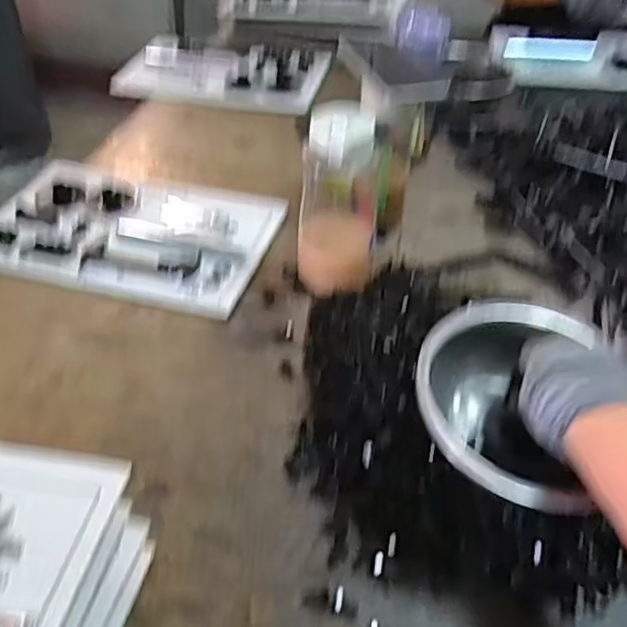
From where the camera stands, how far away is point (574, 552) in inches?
18.03

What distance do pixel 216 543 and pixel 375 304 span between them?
0.30 meters

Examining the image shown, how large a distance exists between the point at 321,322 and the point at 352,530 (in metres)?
0.24

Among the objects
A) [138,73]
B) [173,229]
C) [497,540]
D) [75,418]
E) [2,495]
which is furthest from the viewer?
[138,73]

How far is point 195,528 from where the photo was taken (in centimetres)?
51.0

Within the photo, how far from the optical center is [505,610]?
458 millimetres

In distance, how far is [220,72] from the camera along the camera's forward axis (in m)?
1.17

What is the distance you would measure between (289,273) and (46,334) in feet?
0.95

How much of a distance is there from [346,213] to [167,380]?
28.7 cm

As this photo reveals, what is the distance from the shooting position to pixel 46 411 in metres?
0.60

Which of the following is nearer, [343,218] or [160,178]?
[343,218]

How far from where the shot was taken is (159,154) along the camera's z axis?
0.97m

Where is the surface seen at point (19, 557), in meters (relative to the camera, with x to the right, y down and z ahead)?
(-0.192, 0.159, 0.395)

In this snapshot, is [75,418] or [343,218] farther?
[343,218]

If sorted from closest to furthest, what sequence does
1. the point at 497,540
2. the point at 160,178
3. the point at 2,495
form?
the point at 2,495
the point at 497,540
the point at 160,178

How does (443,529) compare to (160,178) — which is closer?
(443,529)

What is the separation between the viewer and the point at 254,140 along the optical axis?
3.268 ft

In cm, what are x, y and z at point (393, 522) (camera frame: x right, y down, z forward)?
(6.6, 17.3, 50.0)

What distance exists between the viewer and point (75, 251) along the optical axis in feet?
2.51

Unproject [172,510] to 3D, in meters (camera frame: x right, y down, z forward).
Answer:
(-0.122, 0.170, 0.521)

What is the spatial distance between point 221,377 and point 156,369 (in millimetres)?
74

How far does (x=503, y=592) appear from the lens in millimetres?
463

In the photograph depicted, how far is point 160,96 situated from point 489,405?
87.8 centimetres
